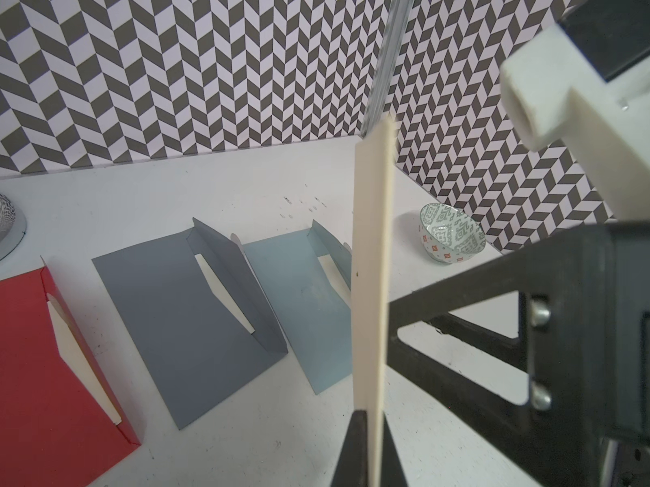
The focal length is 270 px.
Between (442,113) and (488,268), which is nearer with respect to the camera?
(488,268)

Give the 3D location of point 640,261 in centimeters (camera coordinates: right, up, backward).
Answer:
(7.1, -0.3, -5.4)

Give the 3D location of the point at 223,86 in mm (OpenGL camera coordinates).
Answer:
(-174, 258, -523)

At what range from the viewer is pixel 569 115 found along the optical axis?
0.092 meters

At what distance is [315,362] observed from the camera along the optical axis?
0.303 metres

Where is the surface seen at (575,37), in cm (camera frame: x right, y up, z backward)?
(8.7, 6.7, -9.0)

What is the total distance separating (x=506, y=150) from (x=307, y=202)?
0.400 m

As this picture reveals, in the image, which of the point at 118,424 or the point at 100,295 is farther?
the point at 100,295

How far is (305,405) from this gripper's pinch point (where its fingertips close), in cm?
20.9

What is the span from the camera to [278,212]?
0.469m

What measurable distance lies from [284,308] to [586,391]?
0.311 meters

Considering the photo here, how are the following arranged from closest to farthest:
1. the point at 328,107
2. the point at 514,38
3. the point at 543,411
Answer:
1. the point at 543,411
2. the point at 514,38
3. the point at 328,107

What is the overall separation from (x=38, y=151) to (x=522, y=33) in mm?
759

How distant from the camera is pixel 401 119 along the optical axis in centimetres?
69.5

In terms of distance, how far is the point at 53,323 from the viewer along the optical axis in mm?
291

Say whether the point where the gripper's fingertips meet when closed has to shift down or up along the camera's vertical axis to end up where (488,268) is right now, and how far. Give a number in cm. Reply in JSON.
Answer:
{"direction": "up", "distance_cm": 4.9}

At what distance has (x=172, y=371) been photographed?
277 millimetres

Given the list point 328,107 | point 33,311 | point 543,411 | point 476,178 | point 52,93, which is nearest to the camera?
point 543,411

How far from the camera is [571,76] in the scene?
8.9 centimetres

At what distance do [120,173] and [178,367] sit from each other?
32.3cm

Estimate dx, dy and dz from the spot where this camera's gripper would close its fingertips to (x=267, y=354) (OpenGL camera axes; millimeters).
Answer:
(-72, -60, -210)

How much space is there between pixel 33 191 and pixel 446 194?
2.346ft

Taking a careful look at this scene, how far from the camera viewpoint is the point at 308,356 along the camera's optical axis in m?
0.306

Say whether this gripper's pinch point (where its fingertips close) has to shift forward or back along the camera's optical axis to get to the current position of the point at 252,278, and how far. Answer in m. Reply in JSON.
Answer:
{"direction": "forward", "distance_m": 0.222}

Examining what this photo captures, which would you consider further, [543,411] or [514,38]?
[514,38]

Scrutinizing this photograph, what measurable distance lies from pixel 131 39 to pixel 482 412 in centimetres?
56.1

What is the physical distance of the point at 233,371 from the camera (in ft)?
0.933
